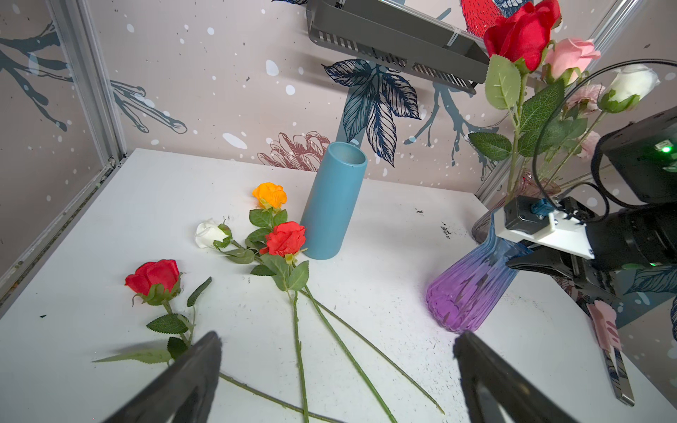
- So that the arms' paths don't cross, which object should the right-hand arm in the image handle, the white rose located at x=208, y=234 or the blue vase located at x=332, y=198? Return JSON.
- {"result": "the blue vase"}
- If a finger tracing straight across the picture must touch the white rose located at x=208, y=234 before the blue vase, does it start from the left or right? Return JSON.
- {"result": "left"}
